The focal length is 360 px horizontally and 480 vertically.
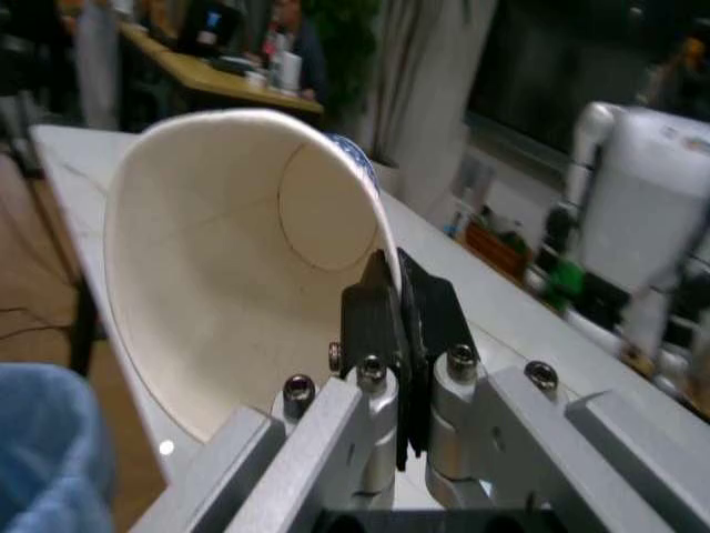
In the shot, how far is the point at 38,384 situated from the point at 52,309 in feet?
4.524

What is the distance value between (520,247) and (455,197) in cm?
48.2

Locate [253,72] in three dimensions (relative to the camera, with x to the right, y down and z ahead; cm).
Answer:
(-51.7, -76.6, 187.8)

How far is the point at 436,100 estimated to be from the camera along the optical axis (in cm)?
264.4

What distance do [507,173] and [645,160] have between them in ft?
5.598

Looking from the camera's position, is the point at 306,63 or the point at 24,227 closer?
the point at 24,227

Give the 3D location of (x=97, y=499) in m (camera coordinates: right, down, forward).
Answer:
(-0.207, 0.142, 0.286)

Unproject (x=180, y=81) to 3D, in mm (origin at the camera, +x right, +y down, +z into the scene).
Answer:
(-755, -611, 1565)

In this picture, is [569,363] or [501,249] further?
[501,249]

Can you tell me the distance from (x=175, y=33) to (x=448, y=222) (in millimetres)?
1949

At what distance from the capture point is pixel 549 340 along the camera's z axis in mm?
693

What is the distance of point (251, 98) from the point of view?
1725 mm

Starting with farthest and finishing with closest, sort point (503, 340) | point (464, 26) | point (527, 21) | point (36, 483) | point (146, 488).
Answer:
1. point (464, 26)
2. point (527, 21)
3. point (146, 488)
4. point (503, 340)
5. point (36, 483)

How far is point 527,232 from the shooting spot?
2.305m

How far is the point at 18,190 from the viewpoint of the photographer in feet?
6.220

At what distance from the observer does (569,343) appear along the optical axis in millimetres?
713

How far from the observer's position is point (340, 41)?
2.700 meters

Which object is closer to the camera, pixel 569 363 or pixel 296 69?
pixel 569 363

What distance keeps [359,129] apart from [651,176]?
101.73 inches

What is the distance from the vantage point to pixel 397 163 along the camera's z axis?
292.1 cm

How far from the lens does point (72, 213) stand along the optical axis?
512mm

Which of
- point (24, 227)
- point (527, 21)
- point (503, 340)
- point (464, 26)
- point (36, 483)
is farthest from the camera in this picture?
point (464, 26)

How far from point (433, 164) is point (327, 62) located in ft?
3.290
